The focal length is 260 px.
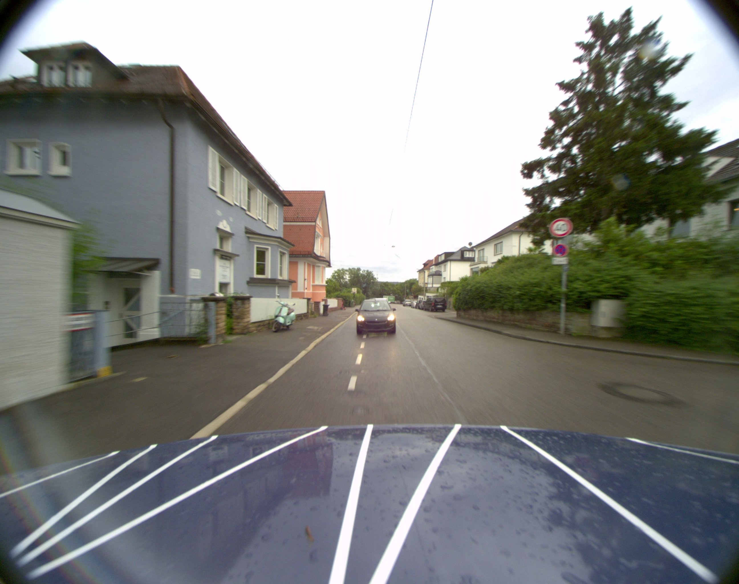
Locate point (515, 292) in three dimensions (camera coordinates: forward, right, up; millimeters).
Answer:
(10854, 6037, 90)

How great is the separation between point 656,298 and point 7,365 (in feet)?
39.7

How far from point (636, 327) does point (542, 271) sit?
3.85 metres

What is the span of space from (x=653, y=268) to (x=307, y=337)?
1172 centimetres

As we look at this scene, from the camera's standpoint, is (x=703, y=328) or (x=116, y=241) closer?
(x=703, y=328)

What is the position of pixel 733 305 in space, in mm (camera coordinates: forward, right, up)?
(5638, 7881, -225)

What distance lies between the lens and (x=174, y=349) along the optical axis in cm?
692

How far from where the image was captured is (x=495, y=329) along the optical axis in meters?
11.3

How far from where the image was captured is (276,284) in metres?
13.9

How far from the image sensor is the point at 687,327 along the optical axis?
6047mm

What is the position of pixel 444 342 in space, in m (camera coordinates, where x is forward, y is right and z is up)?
(9.22, 2.60, -1.67)

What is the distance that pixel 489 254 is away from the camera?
133 ft

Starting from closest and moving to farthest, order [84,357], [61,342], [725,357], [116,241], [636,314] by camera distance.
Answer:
[61,342] < [84,357] < [725,357] < [636,314] < [116,241]

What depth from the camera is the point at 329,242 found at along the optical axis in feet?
104

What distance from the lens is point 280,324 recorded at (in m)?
9.85

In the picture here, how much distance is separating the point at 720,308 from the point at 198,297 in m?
14.3

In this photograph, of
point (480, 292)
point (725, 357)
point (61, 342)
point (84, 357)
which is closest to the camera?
point (61, 342)

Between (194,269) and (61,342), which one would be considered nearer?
(61,342)

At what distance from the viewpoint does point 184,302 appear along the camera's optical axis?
28.1ft

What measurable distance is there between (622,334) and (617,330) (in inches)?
8.4

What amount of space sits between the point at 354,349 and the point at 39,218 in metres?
6.70

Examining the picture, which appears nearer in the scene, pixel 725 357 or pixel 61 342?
pixel 61 342

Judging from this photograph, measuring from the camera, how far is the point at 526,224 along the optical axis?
43.3ft
